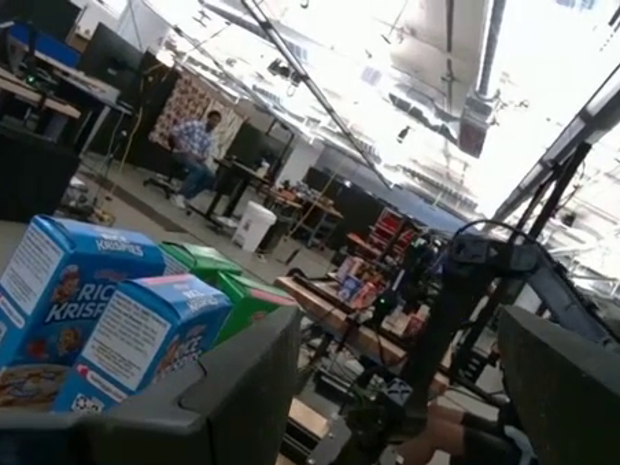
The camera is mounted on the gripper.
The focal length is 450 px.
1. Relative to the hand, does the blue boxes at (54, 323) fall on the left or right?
With the gripper as reference, the blue boxes at (54, 323) sit to the left.
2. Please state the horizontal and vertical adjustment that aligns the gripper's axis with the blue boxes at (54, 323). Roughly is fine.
The sideways and vertical offset from the gripper's axis to the blue boxes at (54, 323) is 0.19 metres left and 0.07 metres down.
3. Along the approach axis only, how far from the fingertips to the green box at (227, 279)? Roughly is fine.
Measured along the approach axis, the fingertips are short of the green box at (227, 279) by 0.22 metres.
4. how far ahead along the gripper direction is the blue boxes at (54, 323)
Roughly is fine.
In the pointing direction, the distance still to close between the jaws and the blue boxes at (54, 323) is 0.13 metres.
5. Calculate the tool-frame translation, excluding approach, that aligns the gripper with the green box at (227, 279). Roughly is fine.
In the tool frame, pointing the fingers straight at the green box at (227, 279) calls for a shift of 0.12 metres left and 0.09 metres down.
